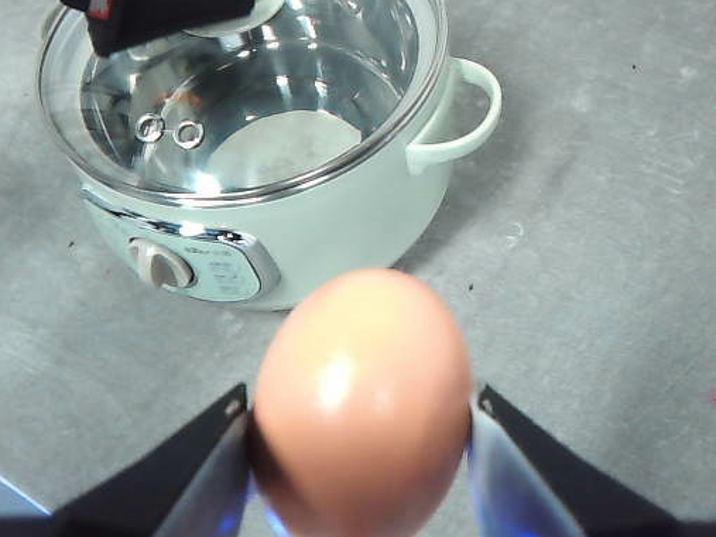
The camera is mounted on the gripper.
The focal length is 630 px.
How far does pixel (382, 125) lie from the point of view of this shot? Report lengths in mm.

approx. 337mm

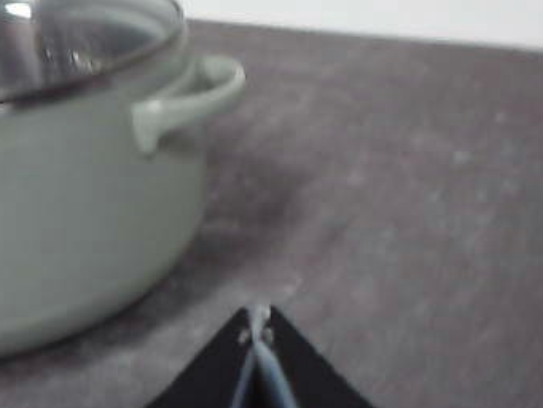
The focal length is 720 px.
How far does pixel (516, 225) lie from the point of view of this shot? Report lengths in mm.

approx. 450mm

